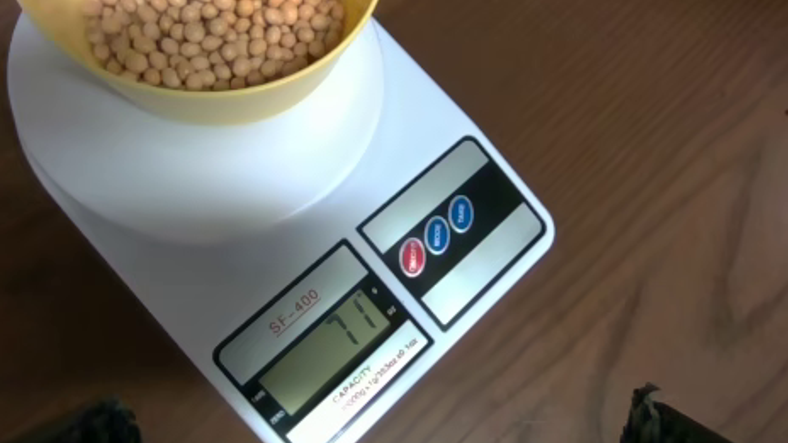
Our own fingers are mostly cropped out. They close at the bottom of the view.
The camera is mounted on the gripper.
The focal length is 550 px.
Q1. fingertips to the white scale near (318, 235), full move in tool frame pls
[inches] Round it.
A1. Left: 1 in; down: 1 in; forward: 5 in.

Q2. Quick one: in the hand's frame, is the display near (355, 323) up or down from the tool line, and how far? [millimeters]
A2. Down: 53 mm.

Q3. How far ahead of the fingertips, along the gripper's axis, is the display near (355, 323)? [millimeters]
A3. 110 mm.

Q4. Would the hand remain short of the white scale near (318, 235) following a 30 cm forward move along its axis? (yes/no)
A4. No.

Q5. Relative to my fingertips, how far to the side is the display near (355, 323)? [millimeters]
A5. Left: 11 mm.

